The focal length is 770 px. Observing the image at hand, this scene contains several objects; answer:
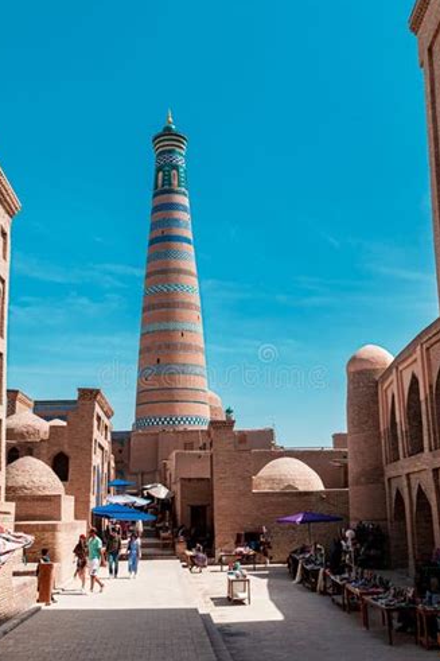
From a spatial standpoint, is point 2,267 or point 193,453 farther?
point 193,453

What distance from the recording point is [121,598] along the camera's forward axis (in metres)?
13.8

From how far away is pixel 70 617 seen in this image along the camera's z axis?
37.6 ft

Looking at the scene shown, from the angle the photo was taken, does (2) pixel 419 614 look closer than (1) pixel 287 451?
Yes

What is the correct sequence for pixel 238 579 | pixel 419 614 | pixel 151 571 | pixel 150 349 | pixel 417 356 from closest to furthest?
pixel 419 614
pixel 238 579
pixel 417 356
pixel 151 571
pixel 150 349

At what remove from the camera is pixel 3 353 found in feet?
56.5

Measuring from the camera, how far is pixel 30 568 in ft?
50.1

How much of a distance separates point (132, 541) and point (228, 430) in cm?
593

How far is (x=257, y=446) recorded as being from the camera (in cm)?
3533

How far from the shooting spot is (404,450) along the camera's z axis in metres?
17.9

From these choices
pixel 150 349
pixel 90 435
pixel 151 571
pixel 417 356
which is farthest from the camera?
pixel 150 349

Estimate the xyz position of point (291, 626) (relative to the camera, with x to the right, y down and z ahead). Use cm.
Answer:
(106, 438, 1126)

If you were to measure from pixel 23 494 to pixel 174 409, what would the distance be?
20.1 m

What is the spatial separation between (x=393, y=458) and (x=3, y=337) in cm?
992

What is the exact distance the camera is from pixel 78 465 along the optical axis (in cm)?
2545

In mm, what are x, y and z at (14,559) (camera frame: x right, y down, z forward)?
(-3274, 3638, 12143)

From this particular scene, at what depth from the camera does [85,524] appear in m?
22.5

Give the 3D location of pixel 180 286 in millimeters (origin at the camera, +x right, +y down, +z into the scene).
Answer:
(-2003, -2266, 39858)

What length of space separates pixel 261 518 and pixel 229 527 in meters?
0.97

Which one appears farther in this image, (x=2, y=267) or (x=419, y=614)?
(x=2, y=267)

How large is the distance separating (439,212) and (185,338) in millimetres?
27572

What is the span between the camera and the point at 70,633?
997cm

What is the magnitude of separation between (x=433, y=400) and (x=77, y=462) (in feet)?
45.3
